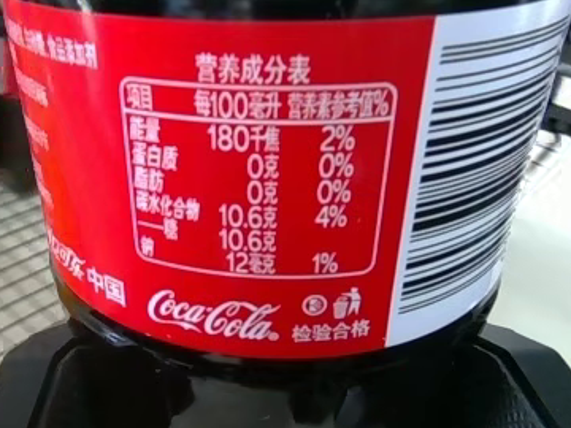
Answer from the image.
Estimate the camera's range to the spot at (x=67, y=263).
~2.8 in

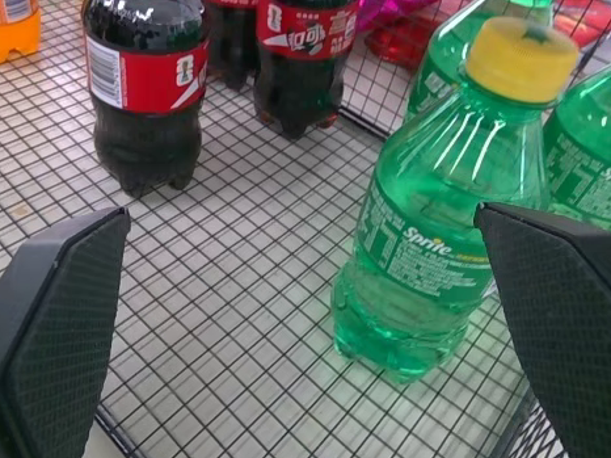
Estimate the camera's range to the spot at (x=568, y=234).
~3.2 in

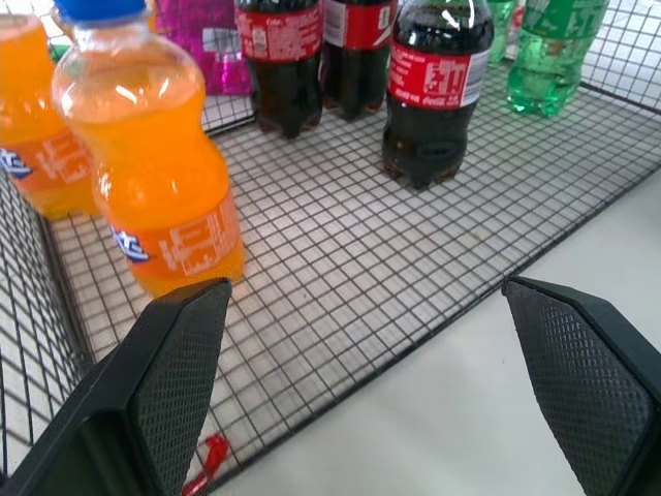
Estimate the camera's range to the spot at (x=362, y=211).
~11.3 in

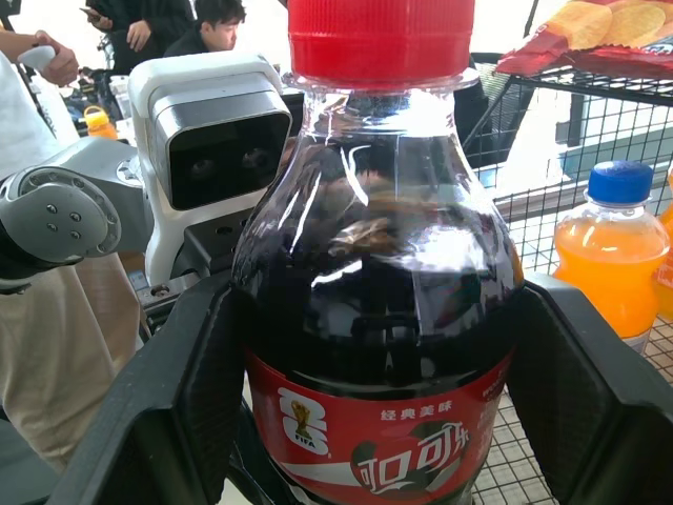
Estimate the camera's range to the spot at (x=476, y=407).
~2.8 in

